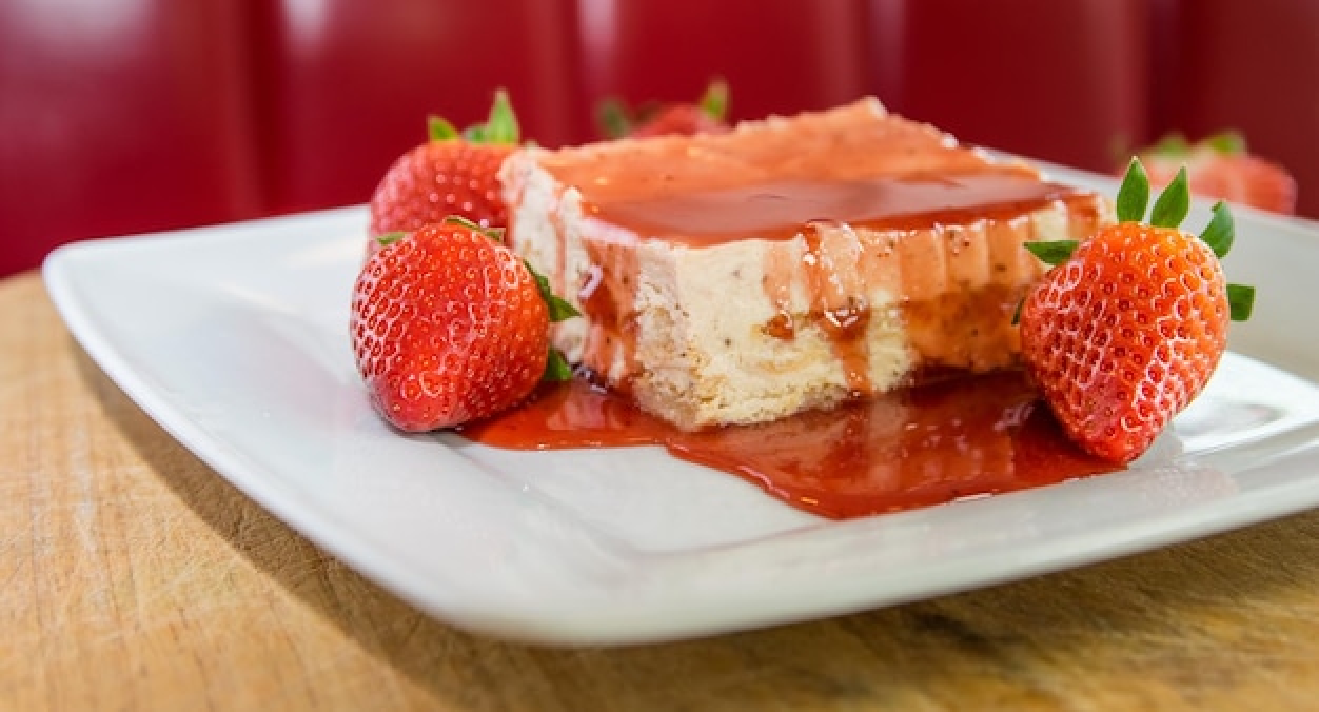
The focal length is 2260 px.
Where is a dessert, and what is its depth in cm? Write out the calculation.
Position in the image: (784, 260)
Edges: (527, 260), (1109, 218)
Apparent span = sqrt((1109 - 527)^2 + (260 - 218)^2) = 584 px
True span ≈ 10.0 cm
Distance from the camera = focal length * true span / apparent span = 2260 * 10.0 / 584 = 38.7 cm
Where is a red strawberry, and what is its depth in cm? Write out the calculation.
Position in the image: (1130, 321)
Edges: (1077, 443), (1185, 173)
Apparent span = sqrt((1185 - 1077)^2 + (443 - 173)^2) = 291 px
True span ≈ 4.4 cm
Distance from the camera = focal length * true span / apparent span = 2260 * 4.4 / 291 = 34.2 cm
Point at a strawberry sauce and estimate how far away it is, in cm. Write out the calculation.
Position in the image: (833, 441)
Edges: (466, 428), (1111, 466)
Apparent span = sqrt((1111 - 466)^2 + (466 - 428)^2) = 646 px
True span ≈ 10.4 cm
Distance from the camera = focal length * true span / apparent span = 2260 * 10.4 / 646 = 36.4 cm
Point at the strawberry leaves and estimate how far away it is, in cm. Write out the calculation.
Position in the image: (1164, 218)
Edges: (1027, 243), (1231, 245)
Apparent span = sqrt((1231 - 1027)^2 + (245 - 243)^2) = 204 px
True span ≈ 3.2 cm
Distance from the camera = focal length * true span / apparent span = 2260 * 3.2 / 204 = 35.5 cm
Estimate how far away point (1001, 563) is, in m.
0.289
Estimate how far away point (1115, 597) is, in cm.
30.9
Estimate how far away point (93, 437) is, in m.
0.380
